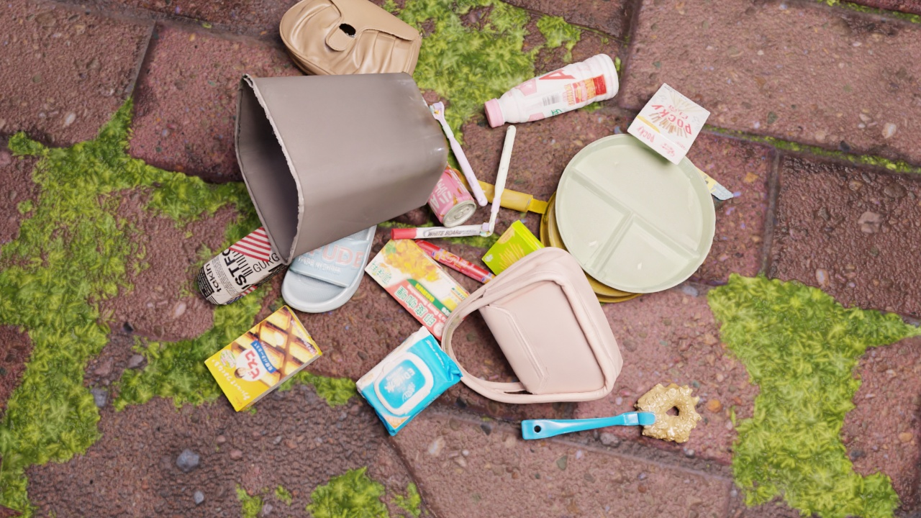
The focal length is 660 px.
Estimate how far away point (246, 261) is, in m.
0.906
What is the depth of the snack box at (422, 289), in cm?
95.1
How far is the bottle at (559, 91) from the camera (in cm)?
99.4
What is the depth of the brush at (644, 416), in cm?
90.7
